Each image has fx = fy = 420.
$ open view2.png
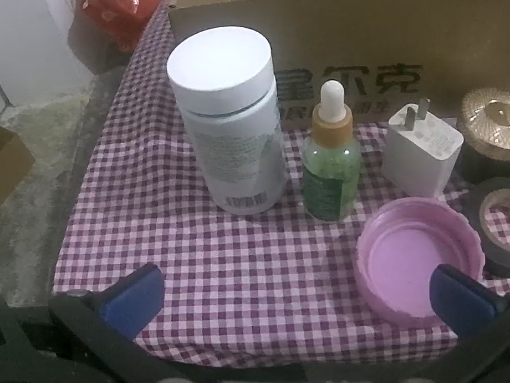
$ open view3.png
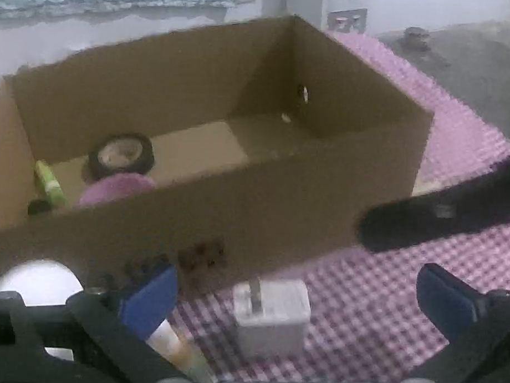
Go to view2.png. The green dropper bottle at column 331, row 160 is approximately 33 mm in width.
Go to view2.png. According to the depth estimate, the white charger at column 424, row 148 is 246 mm from the camera.
